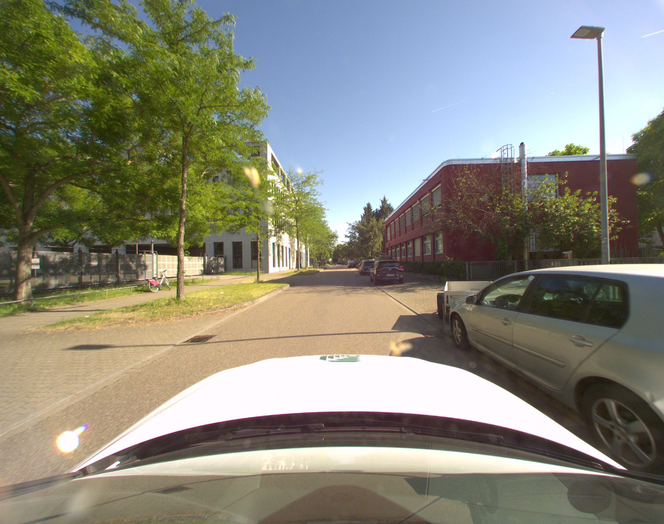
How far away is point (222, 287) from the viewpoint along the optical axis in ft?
48.9

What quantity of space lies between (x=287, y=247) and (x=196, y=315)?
4100 centimetres

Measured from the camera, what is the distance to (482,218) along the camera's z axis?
59.9 ft

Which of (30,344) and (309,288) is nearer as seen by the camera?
(30,344)

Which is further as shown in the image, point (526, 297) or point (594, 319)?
point (526, 297)

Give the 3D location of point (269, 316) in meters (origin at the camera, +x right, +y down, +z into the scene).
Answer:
(-1.94, 1.61, 7.19)

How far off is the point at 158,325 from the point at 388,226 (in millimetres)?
38753

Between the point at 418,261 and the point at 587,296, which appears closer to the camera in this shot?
the point at 587,296

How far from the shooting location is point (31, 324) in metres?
6.59

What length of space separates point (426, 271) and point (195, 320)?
15.9 meters

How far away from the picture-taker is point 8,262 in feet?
39.4

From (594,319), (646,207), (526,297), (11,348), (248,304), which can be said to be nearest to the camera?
(594,319)

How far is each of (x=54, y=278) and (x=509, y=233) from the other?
26.9 metres

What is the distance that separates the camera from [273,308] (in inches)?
337

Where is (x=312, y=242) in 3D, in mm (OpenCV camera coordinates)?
(-5001, -3808, 51801)

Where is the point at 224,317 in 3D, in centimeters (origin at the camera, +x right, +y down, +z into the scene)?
(-330, 166, 733)

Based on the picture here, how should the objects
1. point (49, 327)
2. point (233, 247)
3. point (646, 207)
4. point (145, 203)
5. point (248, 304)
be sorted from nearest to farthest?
point (49, 327) < point (248, 304) < point (145, 203) < point (646, 207) < point (233, 247)

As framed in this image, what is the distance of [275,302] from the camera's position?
32.3 feet

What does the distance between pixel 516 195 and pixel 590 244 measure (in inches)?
195

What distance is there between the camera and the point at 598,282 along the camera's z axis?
2126mm

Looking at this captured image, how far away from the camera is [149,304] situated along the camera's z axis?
8.83m

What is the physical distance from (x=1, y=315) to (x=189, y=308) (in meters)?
5.31

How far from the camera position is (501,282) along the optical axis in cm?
329
